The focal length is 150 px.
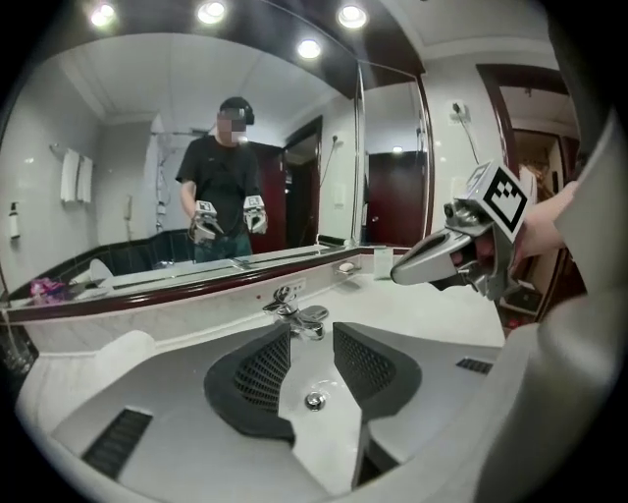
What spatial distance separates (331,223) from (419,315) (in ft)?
2.960

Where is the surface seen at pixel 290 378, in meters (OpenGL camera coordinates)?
(-0.036, -0.231, -0.214)

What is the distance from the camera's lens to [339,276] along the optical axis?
0.581 meters

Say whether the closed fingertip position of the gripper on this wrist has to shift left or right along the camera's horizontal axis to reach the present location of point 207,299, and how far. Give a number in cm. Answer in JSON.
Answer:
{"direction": "left", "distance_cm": 24.5}

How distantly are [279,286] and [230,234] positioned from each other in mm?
670

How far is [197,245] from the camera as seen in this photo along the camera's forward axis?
0.795 meters

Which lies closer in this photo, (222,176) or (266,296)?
(266,296)

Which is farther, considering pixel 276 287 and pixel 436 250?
pixel 276 287

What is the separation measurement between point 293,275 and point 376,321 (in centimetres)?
27.1

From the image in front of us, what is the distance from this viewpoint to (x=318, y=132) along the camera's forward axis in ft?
3.659

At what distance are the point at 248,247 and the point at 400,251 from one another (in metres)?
0.947

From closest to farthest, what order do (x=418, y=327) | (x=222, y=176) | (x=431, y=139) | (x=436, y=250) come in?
(x=436, y=250), (x=418, y=327), (x=431, y=139), (x=222, y=176)

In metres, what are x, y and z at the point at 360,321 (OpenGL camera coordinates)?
(0.134, -0.195, -0.365)

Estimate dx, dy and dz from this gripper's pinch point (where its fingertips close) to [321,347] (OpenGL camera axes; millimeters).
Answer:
(15, -160, -179)

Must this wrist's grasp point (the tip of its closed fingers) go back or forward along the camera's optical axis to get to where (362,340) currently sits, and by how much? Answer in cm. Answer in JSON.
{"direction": "back", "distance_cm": 2.8}

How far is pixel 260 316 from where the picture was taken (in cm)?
37.4

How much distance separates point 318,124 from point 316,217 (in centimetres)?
88.0

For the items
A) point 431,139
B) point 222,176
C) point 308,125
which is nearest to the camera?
point 431,139

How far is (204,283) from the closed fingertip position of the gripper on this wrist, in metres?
0.303

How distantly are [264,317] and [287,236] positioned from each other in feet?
5.262

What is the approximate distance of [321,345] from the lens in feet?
0.963

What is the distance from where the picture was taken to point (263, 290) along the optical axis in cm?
38.1

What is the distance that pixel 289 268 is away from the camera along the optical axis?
42.7 cm

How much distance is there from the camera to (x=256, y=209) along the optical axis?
657 millimetres

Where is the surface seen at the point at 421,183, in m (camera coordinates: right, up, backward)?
(0.605, 0.366, -0.657)

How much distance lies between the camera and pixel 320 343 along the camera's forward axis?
0.299 metres
